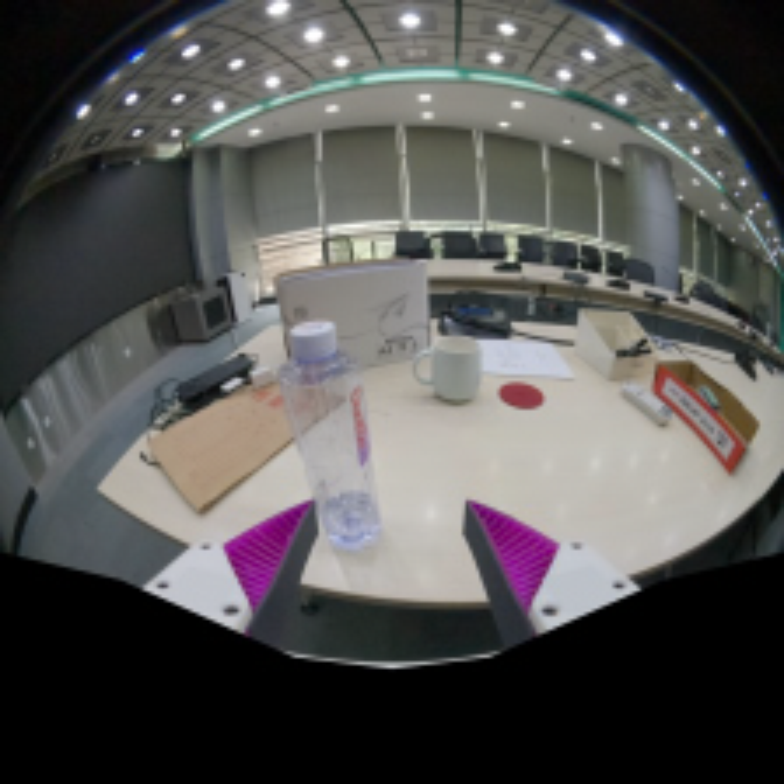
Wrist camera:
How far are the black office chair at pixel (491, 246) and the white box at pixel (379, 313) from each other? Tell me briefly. About 4.831 m.
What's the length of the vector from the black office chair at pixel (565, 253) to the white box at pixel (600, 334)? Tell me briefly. approx 5.204 m
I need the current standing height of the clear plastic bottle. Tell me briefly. It stands 0.234 m high.
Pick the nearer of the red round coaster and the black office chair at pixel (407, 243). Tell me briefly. The red round coaster.
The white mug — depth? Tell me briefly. I'd estimate 0.490 m.
